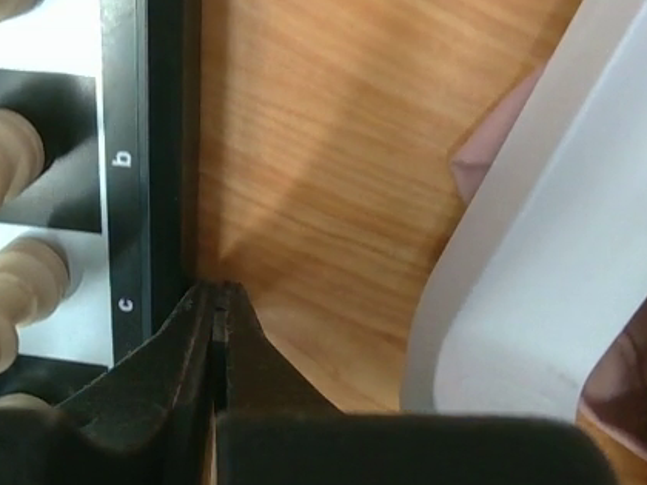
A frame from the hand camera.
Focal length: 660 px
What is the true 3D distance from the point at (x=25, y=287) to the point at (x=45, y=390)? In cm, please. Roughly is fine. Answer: It's about 3 cm.
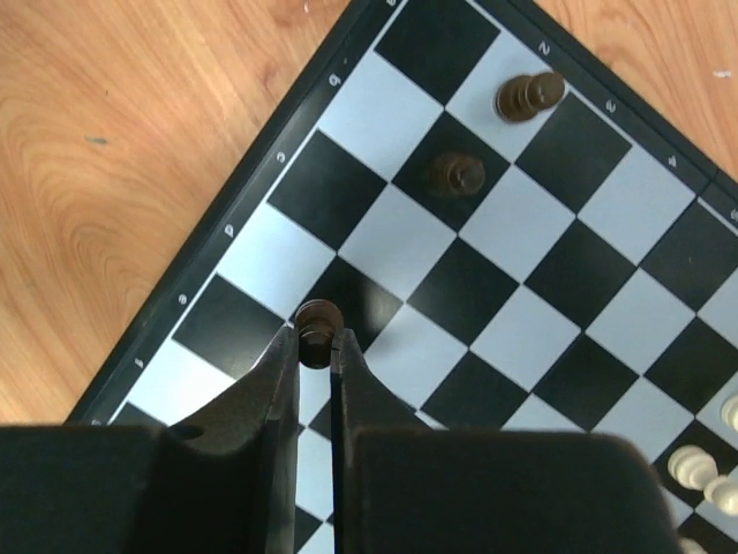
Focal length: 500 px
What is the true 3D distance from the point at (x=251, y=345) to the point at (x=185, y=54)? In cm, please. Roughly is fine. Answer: It's about 11 cm.
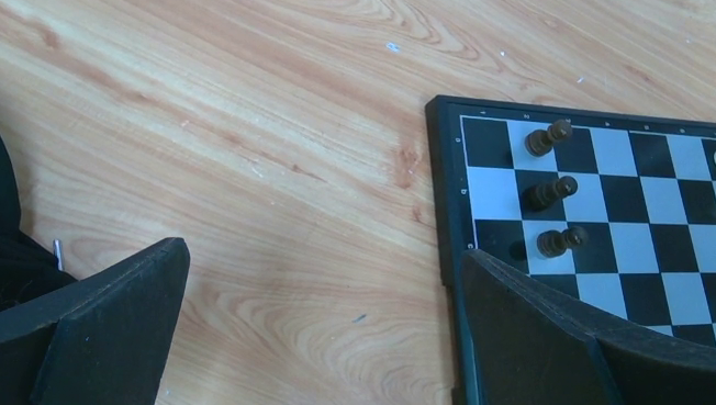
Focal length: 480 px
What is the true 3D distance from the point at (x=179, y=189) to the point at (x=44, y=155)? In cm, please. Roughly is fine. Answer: It's about 7 cm.
